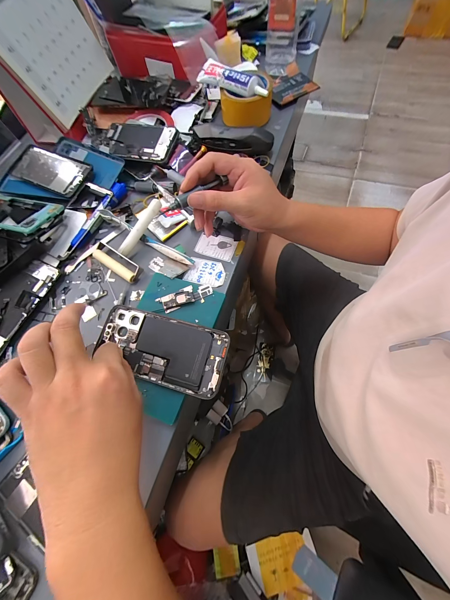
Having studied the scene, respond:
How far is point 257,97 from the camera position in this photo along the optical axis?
0.395 m

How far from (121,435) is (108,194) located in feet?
1.196

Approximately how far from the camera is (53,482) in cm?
16.2

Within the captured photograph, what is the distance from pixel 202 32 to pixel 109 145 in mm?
278

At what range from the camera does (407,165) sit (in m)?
1.256

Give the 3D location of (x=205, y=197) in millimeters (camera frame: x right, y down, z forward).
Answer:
(-24, -124, 276)

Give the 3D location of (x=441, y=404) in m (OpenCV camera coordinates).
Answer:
(0.163, 0.079, 0.173)

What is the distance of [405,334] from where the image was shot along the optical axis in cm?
21.9

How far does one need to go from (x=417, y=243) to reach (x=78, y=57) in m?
0.665

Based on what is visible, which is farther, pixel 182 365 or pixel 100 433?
pixel 182 365

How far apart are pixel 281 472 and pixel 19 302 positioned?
0.502 meters

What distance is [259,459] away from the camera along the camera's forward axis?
433 millimetres

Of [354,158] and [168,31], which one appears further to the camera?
[354,158]

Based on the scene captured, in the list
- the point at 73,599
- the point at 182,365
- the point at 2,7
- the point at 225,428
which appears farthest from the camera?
the point at 225,428

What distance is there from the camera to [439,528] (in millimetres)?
150

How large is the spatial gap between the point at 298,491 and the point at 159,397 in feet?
1.059

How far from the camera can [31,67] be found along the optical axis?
1.258ft

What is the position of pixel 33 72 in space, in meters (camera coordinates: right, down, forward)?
(-0.322, -0.381, 0.385)

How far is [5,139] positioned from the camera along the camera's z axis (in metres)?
0.508

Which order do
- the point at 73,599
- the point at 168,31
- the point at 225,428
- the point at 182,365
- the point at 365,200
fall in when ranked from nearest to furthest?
the point at 73,599, the point at 182,365, the point at 168,31, the point at 225,428, the point at 365,200

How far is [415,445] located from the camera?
187 mm

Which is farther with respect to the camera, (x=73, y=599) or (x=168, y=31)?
(x=168, y=31)

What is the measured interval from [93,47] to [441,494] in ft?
2.719
